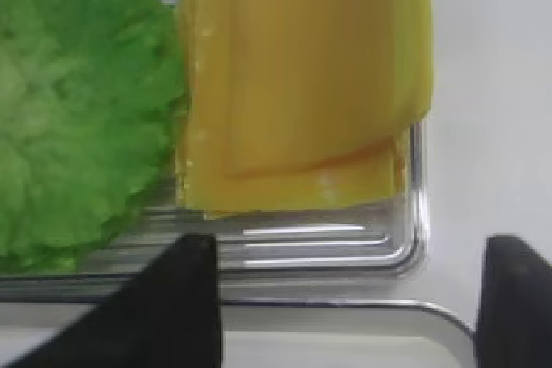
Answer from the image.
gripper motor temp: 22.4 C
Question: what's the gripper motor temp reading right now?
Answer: The gripper motor temperature reads 22.4 C.

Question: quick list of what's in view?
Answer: lettuce, cheese slices, clear tray, white-and-dark-rimmed surface below it, black gripper fingers

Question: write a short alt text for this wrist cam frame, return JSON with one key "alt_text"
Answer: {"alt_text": "Gripper over a clear tray holding green lettuce and yellow cheese slices"}

Question: In a straight line, how far is the cheese located at (302, 84) from the fingertips, in inches?
Answer: 5.5

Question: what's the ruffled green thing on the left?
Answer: It looks like a piece of lettuce, possibly a toy one.

